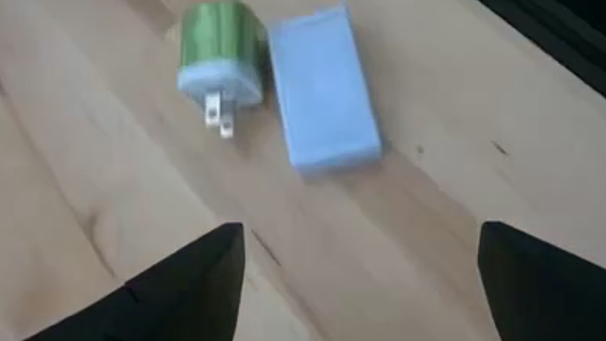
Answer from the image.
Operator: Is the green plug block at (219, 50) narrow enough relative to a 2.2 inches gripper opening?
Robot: yes
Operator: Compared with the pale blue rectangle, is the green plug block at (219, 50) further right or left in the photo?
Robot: left
